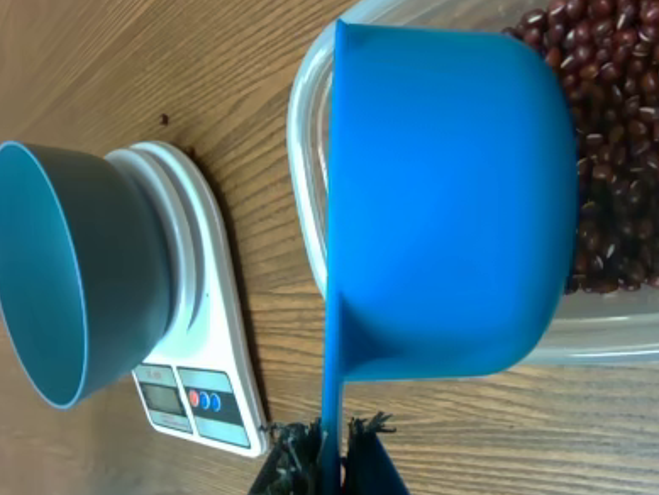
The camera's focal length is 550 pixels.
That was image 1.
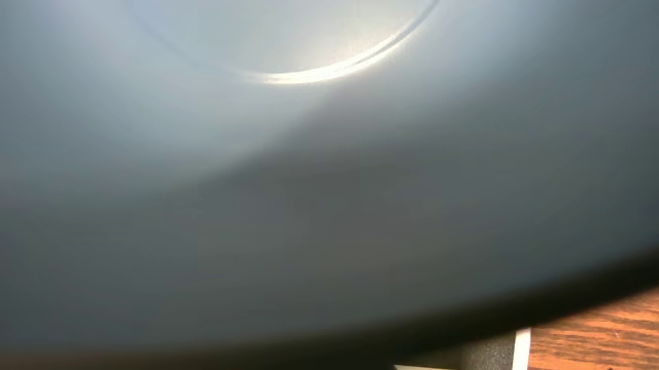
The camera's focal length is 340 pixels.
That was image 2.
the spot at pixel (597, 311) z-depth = 4.4 inches
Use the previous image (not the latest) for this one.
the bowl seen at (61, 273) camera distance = 16.6 inches
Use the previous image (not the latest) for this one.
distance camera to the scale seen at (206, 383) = 14.8 inches
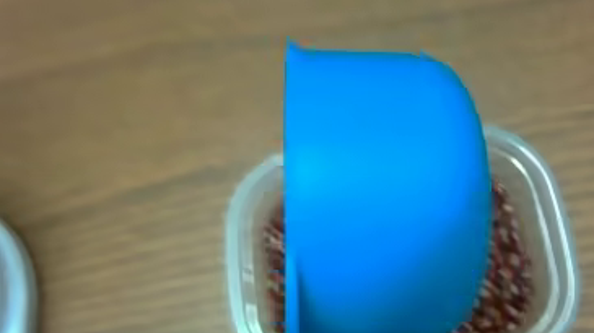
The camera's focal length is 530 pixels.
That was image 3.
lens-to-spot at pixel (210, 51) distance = 14.8 inches
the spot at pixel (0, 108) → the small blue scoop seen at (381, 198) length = 15.1 inches
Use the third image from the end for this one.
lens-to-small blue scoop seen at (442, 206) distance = 3.8 inches
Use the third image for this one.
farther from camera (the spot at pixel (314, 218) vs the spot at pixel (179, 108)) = The spot at pixel (179, 108)
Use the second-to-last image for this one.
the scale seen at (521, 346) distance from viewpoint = 3.7 inches
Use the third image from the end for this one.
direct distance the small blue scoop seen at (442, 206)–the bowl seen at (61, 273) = 15.6 inches
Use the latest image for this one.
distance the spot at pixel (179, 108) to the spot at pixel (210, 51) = 1.8 inches
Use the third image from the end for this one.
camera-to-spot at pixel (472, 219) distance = 3.8 inches
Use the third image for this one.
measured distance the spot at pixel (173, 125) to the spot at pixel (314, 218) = 11.5 inches
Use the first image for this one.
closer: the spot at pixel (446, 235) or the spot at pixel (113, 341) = The spot at pixel (446, 235)
